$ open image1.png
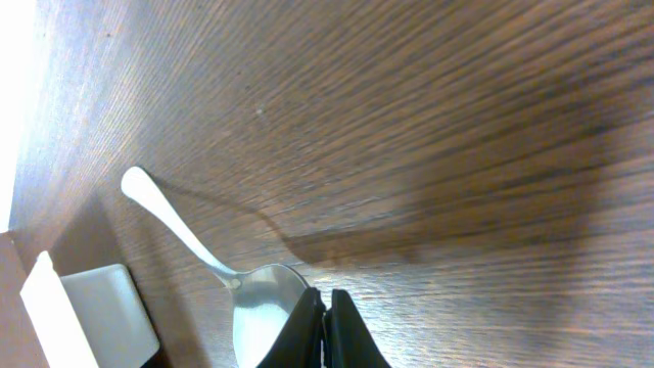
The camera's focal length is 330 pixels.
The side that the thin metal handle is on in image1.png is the left.
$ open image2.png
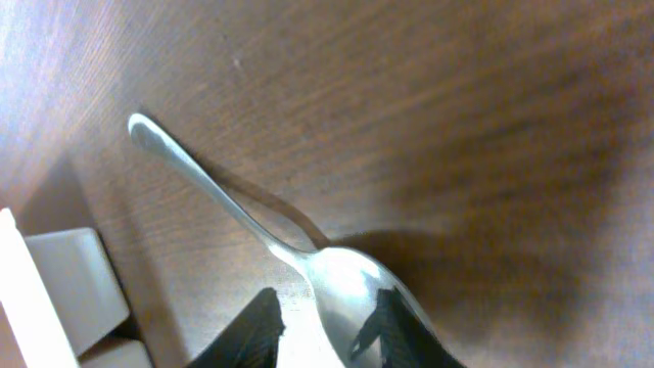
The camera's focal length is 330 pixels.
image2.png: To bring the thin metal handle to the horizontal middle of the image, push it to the right.
